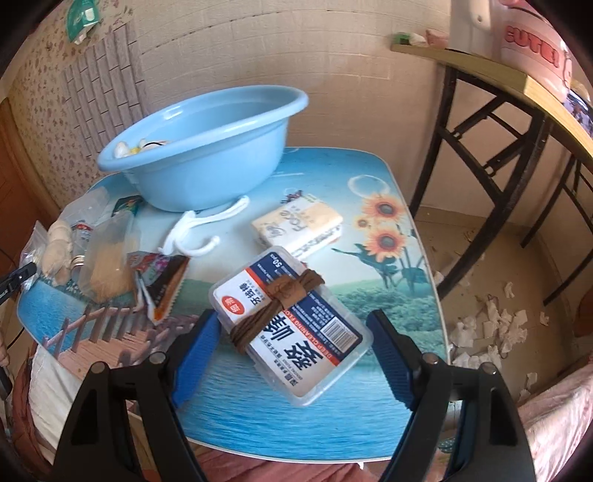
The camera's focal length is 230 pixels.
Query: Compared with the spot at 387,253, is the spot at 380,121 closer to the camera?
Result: no
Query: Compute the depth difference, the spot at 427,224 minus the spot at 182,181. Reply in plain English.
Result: Depth-wise, the spot at 427,224 exceeds the spot at 182,181 by 29.8 inches.
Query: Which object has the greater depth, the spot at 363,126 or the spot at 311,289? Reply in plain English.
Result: Checking the spot at 363,126 against the spot at 311,289, the farther from the camera turns out to be the spot at 363,126.
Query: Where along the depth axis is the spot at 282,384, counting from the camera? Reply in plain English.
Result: From the lens, the spot at 282,384 is about 3.5 inches away.
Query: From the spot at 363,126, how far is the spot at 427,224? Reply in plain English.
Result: The distance from the spot at 363,126 to the spot at 427,224 is 22.0 inches.
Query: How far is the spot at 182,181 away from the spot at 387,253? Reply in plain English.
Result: A straight line from the spot at 182,181 to the spot at 387,253 would be 7.4 inches long.
